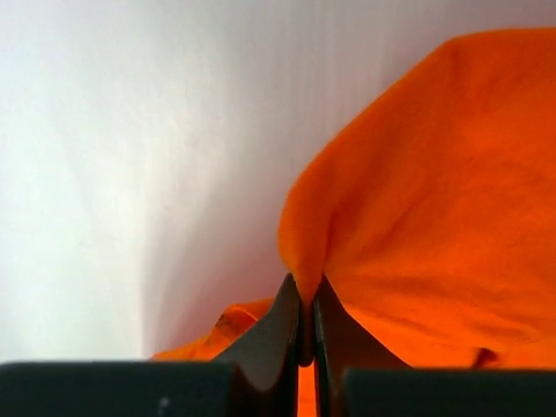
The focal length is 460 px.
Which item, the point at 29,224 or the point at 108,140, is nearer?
the point at 108,140

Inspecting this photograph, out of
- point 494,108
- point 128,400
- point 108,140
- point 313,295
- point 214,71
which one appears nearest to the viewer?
point 128,400

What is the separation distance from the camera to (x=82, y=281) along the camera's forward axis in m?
0.262

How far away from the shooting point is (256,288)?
0.243m

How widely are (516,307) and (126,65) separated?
18.9 cm

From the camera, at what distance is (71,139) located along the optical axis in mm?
220

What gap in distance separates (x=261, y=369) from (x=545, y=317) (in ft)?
0.483

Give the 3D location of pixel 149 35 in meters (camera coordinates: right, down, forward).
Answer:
(-0.051, -0.070, 0.191)

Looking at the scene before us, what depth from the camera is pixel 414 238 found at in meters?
0.169

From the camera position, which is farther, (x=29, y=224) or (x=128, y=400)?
(x=29, y=224)

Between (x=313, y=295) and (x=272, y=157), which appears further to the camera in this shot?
(x=272, y=157)

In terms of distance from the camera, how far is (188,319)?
262 millimetres

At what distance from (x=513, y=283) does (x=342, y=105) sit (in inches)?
3.93

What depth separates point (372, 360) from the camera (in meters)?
0.079

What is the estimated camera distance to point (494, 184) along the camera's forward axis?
0.161 metres

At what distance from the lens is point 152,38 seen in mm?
191

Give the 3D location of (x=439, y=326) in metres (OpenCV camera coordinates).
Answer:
(0.065, 0.048, 0.176)

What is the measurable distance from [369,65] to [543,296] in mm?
115

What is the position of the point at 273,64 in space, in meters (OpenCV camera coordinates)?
(-0.002, -0.058, 0.187)

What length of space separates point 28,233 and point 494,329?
0.237 m

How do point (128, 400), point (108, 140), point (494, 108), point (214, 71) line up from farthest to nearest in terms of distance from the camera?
1. point (108, 140)
2. point (214, 71)
3. point (494, 108)
4. point (128, 400)

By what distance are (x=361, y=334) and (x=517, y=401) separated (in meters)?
0.064

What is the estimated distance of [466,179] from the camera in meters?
0.162
